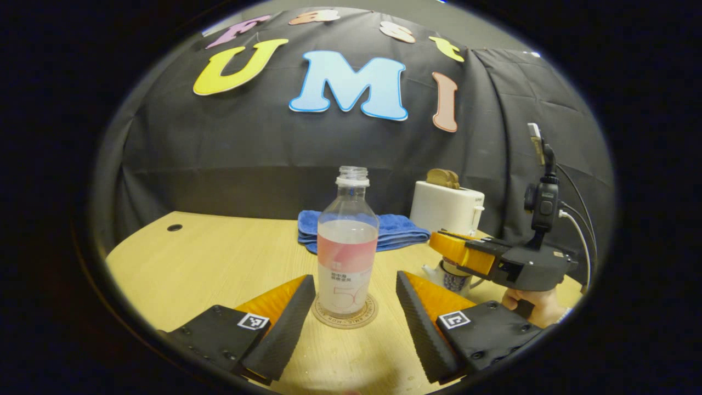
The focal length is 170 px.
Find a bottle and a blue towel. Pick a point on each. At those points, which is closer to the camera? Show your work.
Bottle: pixel (347, 223), depth ~ 14.5 cm
Blue towel: pixel (401, 233), depth ~ 43.4 cm
Depths: 14.5 < 43.4
Closer: bottle
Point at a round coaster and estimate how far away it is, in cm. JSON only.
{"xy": [357, 320], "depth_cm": 17.8}
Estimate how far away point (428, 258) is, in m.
0.365
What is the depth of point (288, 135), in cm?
45.3
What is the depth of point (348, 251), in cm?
14.4
